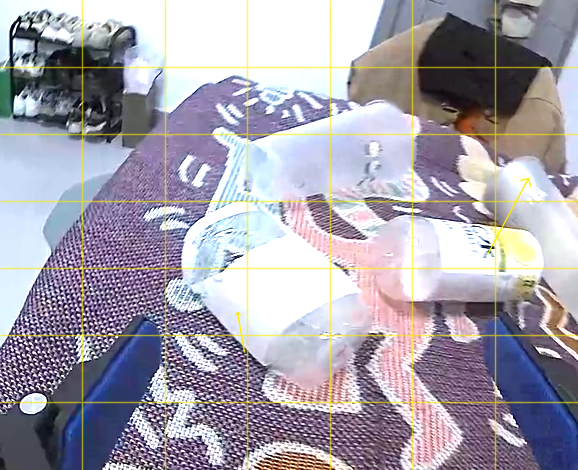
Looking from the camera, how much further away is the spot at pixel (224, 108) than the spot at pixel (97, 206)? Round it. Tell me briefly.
Estimated 16 cm.
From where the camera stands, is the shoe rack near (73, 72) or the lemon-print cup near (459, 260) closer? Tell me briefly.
Should be the lemon-print cup.
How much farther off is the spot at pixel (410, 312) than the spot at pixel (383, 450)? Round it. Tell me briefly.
About 9 cm further away.
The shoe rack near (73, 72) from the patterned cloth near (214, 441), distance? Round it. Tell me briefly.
Looks like 182 cm.
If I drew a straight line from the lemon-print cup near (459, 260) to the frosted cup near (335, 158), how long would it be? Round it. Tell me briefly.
About 15 cm.
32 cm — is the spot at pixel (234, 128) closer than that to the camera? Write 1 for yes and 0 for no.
0
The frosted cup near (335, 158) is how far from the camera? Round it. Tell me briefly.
Around 35 cm.
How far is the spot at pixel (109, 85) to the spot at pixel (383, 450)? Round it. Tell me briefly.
approx 180 cm
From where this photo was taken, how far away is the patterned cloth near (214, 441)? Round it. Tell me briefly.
19 cm or so.
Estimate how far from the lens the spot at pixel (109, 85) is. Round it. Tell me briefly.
The depth is 158 cm.
